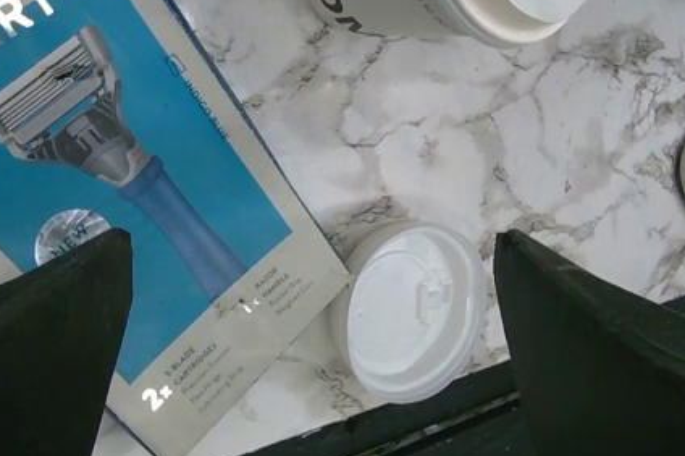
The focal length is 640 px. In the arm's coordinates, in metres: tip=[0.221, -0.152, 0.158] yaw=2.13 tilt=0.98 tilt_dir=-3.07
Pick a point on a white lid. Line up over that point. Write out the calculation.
White lid: pixel (409, 316)
Spot straight below the gripper: (152, 199)
Offset right in the picture: about 0.138 m
Offset up in the picture: about -0.071 m
Picture right, in the arm's axes = (cos(yaw), sin(yaw)) = (cos(2.13), sin(2.13)) = (-0.531, 0.848)
Picture up, in the arm's axes = (-sin(yaw), cos(yaw)) = (-0.848, -0.531)
Move = offset right * picture right + offset up * picture up = 0.138 * (-0.531, 0.848) + (-0.071) * (-0.848, -0.531) = (-0.013, 0.155) m
New position = tip + move = (0.221, -0.152) + (-0.013, 0.155) = (0.208, 0.003) m
Length of the move = sqrt((-0.013)^2 + 0.155^2) = 0.156 m
Lined up before moving (within 0.02 m)? 0.156 >= 0.02, so no
